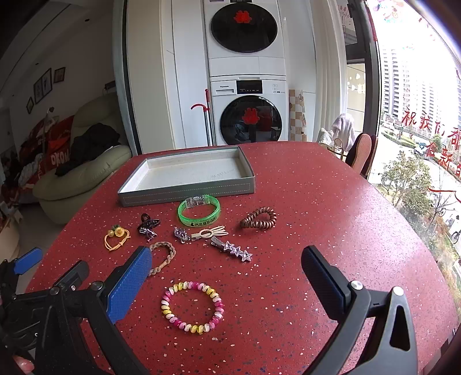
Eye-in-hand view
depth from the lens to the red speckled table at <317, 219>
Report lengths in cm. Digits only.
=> 27.1
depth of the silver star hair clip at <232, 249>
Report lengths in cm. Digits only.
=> 22.8
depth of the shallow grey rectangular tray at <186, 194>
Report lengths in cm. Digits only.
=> 34.1
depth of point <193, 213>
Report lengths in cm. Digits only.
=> 31.5
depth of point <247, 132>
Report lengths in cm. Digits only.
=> 135.1
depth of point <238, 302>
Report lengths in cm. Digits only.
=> 17.2
